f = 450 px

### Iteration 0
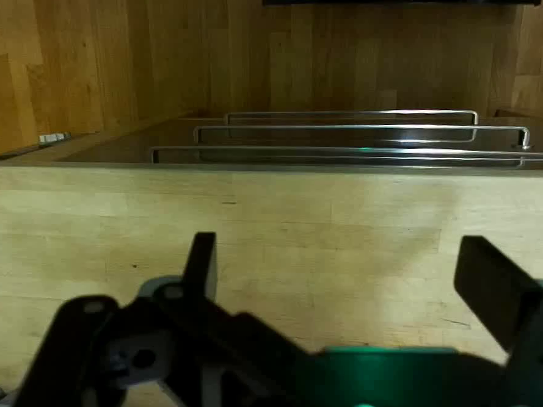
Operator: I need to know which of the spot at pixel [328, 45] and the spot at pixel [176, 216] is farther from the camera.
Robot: spot at pixel [328, 45]

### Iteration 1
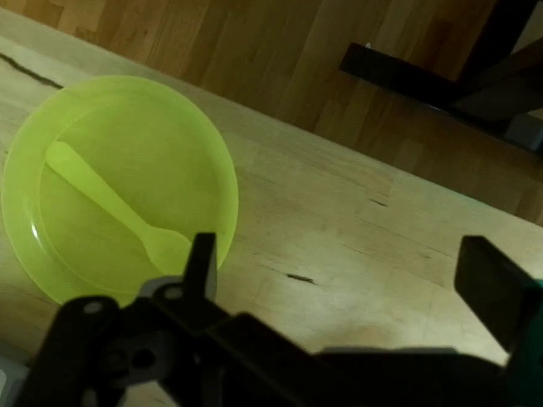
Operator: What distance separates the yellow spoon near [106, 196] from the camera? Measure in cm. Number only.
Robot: 34.2
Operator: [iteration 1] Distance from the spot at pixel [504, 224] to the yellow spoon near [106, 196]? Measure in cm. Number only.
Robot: 29.6
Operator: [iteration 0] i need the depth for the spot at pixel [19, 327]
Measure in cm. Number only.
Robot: 46.7
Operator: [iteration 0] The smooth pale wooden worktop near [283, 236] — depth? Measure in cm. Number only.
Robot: 40.1
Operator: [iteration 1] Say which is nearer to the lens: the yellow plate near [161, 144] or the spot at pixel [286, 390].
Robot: spot at pixel [286, 390]
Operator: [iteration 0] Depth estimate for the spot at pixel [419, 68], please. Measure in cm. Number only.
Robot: 118.8
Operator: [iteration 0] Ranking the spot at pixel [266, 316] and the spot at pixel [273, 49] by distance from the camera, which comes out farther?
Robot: spot at pixel [273, 49]
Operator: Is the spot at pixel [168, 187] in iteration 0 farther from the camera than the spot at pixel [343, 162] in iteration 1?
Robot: Yes
